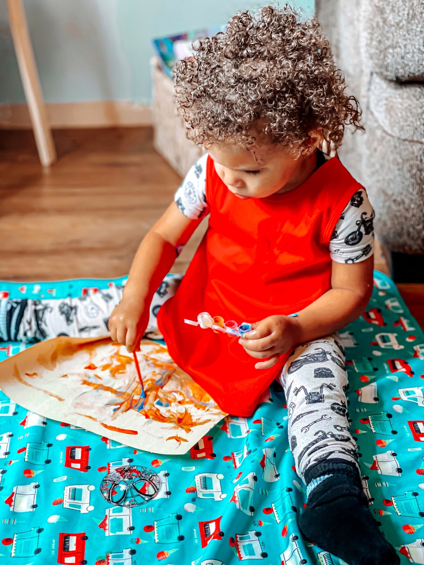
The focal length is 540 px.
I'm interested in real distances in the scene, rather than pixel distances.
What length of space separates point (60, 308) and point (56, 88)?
4.24ft

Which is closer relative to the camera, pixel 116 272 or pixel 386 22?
pixel 386 22

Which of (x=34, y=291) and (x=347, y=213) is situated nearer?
(x=347, y=213)

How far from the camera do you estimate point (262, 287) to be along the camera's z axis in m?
0.83

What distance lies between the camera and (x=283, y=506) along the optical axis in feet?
2.23

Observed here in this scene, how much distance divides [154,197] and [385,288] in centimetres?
76

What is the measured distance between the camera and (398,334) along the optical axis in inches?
37.9

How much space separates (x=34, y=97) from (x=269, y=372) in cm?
127

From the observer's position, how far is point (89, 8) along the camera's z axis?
181 centimetres

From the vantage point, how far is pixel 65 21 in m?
1.82

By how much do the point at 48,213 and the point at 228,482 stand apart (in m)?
1.03

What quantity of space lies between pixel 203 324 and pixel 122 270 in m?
0.55

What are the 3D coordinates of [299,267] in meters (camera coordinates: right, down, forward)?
(0.13, -0.02, 0.80)

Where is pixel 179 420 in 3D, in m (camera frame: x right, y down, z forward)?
(-0.05, 0.20, 0.79)

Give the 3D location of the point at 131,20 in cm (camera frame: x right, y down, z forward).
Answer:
(-27, -89, 184)

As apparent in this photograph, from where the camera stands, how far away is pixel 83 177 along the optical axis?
66.7 inches

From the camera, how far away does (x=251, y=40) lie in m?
0.66

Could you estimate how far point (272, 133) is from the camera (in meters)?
0.64

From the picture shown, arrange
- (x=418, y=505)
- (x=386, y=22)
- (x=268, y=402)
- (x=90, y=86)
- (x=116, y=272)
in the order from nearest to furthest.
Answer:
(x=418, y=505) → (x=268, y=402) → (x=386, y=22) → (x=116, y=272) → (x=90, y=86)

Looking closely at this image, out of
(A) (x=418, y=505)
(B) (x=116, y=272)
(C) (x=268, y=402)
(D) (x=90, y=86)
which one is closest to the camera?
(A) (x=418, y=505)

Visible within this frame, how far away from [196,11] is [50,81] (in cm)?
57

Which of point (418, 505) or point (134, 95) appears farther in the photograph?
point (134, 95)

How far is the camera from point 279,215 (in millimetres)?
783
